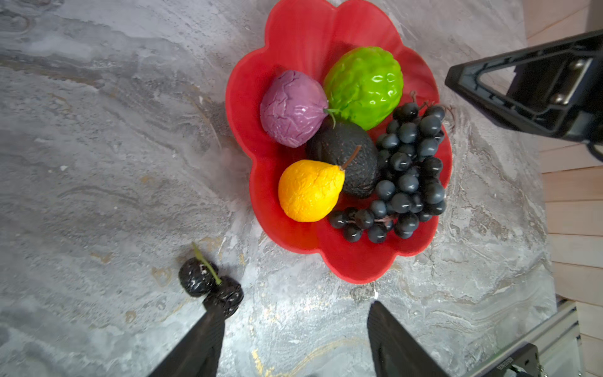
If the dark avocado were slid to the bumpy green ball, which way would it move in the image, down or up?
up
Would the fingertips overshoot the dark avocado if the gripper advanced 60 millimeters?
no
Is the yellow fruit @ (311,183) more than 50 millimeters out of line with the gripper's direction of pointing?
no
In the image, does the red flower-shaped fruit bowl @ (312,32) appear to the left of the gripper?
no
